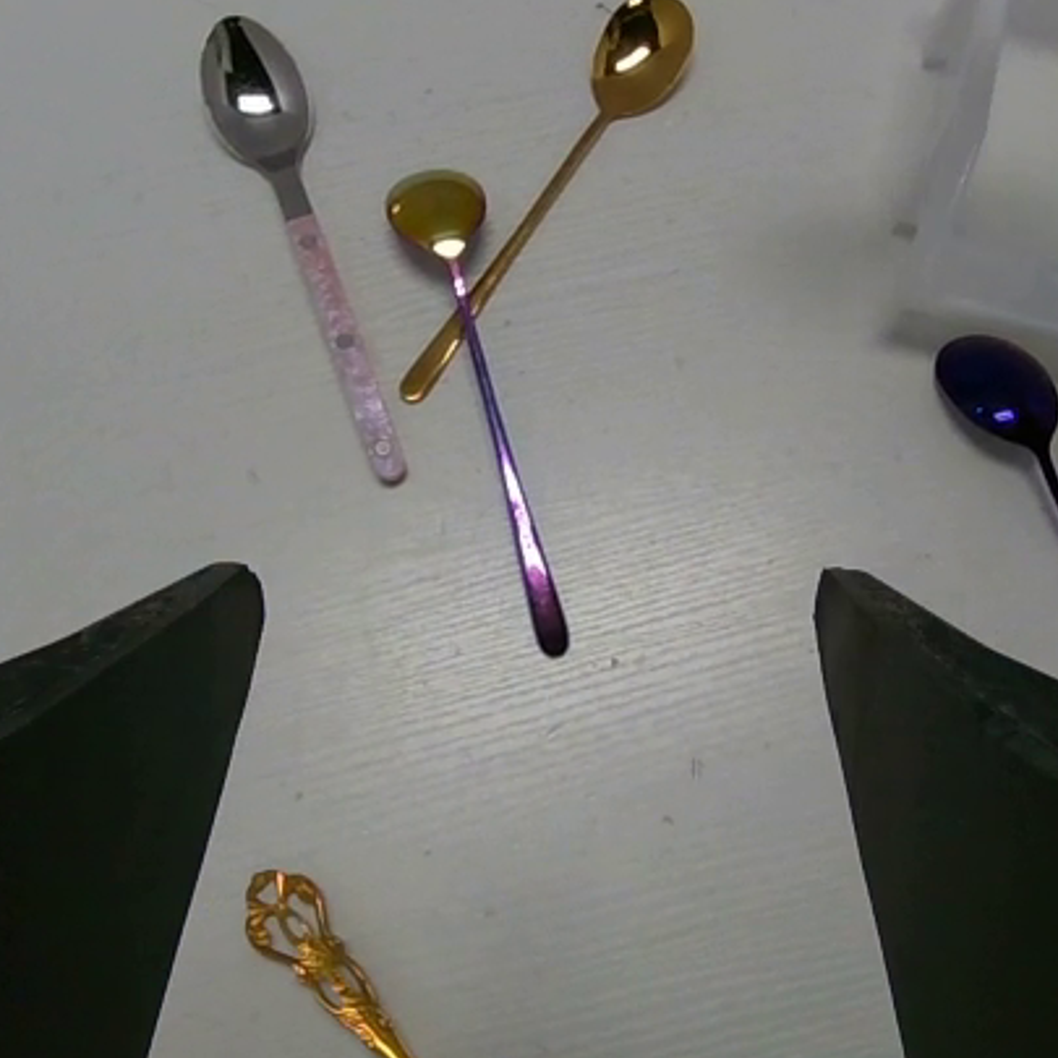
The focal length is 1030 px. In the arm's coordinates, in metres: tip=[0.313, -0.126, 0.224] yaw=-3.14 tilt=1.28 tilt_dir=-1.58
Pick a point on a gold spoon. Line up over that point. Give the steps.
Gold spoon: pixel (646, 45)
Spot straight below the gripper: (530, 770)
Error right in the picture ≈ 0.043 m
Error up in the picture ≈ 0.289 m
Picture right, in the arm's axes = (cos(yaw), sin(yaw)) = (cos(-3.14), sin(-3.14)) = (-1.000, -0.002)
Picture up, in the arm's axes = (-sin(yaw), cos(yaw)) = (0.002, -1.000)
Move = error right × picture right + error up × picture up = 0.043 × (-1.000, -0.002) + 0.289 × (0.002, -1.000) = (-0.042, -0.289) m
Goal = tip + move = (0.313, -0.126) + (-0.042, -0.289) = (0.271, -0.415) m
Length of the move = √((-0.042)² + (-0.289)²) = 0.292 m
Already lined up (within 0.02 m)? 0.292 ≥ 0.02, so no
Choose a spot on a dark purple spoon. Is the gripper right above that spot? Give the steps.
Dark purple spoon: pixel (993, 380)
Spot straight below the gripper: (530, 770)
Error right in the picture ≈ 0.172 m
Error up in the picture ≈ 0.141 m
Picture right, in the arm's axes = (cos(yaw), sin(yaw)) = (cos(-3.14), sin(-3.14)) = (-1.000, -0.002)
Picture up, in the arm's axes = (-sin(yaw), cos(yaw)) = (0.002, -1.000)
Move = error right × picture right + error up × picture up = 0.172 × (-1.000, -0.002) + 0.141 × (0.002, -1.000) = (-0.172, -0.141) m
Goal = tip + move = (0.313, -0.126) + (-0.172, -0.141) = (0.141, -0.267) m
Length of the move = √((-0.172)² + (-0.141)²) = 0.222 m
Lined up (within 0.02 m)? 0.222 ≥ 0.02, so no
